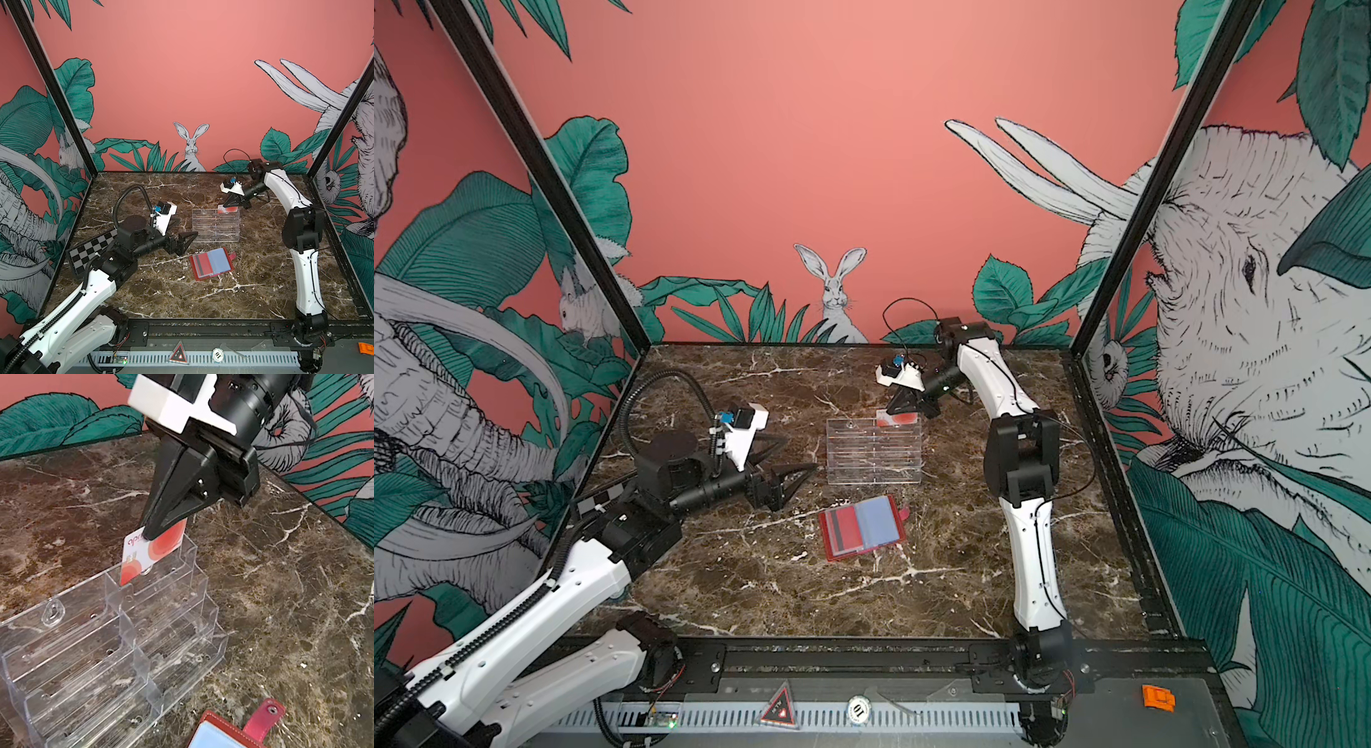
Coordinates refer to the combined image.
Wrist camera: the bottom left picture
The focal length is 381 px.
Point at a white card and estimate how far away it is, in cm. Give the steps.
Position in the image: (152, 560)
Endpoints: (122, 563), (186, 523)
Size in the image = √((186 - 122)² + (563 - 523)²) = 75 px
Actual size ≈ 7.2 cm
Distance = focal length · actual size / size in the image = 381 · 7.2 / 75 = 36.6 cm
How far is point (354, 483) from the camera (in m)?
0.76
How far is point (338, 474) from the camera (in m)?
0.78
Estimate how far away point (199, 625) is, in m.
0.45
